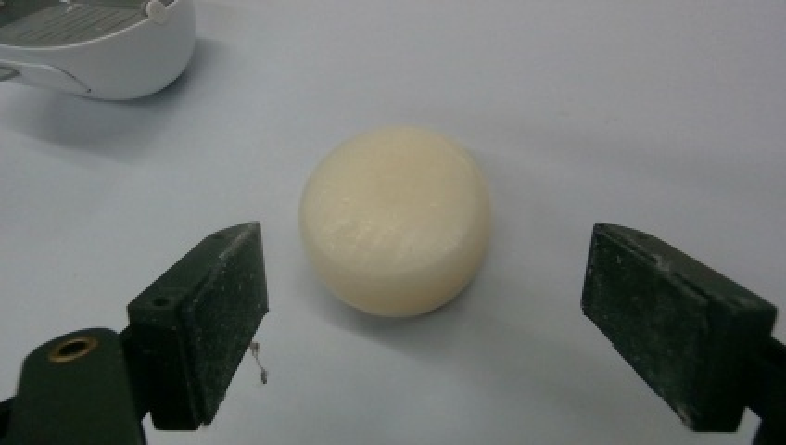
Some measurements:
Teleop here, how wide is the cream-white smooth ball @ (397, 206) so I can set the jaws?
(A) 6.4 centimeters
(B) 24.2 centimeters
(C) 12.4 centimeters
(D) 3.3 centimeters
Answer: A
